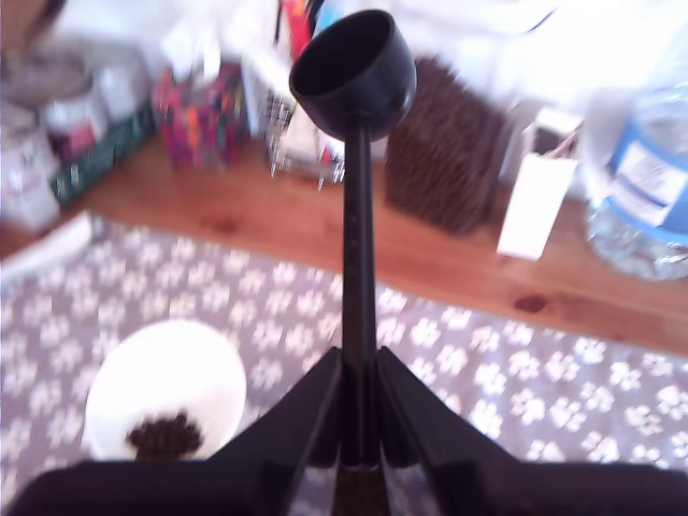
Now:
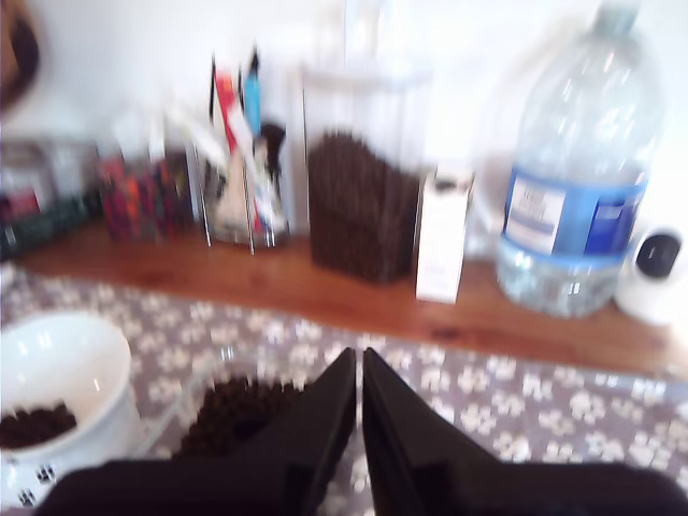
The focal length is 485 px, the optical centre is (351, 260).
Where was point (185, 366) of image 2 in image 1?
[278, 342]
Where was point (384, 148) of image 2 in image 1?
[472, 75]
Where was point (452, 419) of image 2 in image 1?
[540, 412]
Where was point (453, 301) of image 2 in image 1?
[537, 258]
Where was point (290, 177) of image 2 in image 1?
hidden
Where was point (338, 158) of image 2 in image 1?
[422, 98]
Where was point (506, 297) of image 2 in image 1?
[594, 252]
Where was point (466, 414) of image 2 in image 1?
[554, 407]
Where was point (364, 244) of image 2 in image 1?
[447, 196]
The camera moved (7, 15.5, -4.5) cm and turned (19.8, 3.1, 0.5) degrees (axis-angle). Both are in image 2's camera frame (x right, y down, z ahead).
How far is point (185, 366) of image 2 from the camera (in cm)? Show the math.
Match in image 1: (278, 342)
Lens distortion: small
Corrected for the turn = (278, 342) rotated by (-19.8, -3.1, -0.5) degrees = (241, 536)
Disparity in y = 536 - 366 = 170 px
Pixels from centre = 536 - 260 = 276 px
Depth = (focal length * move down - pixels from centre * move ahead) / disparity = (485 * 15.5 - 276 * (-4.5)) / 170 = (7517.5 - (-1242)) / 170 = 8759.5 / 170 = 51.5 cm
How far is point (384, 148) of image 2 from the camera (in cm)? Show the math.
Match in image 1: (472, 75)
Lens distortion: small
Corrected for the turn = (472, 75) rotated by (-19.8, -3.1, -0.5) degrees = (437, 251)
Disparity in y = 251 - 148 = 103 px
Pixels from centre = 251 - 260 = -9 px
Depth = (focal length * move down - pixels from centre * move ahead) / disparity = (485 * 15.5 - (-9) * (-4.5)) / 103 = (7517.5 - 40.5) / 103 = 7477 / 103 = 72.6 cm
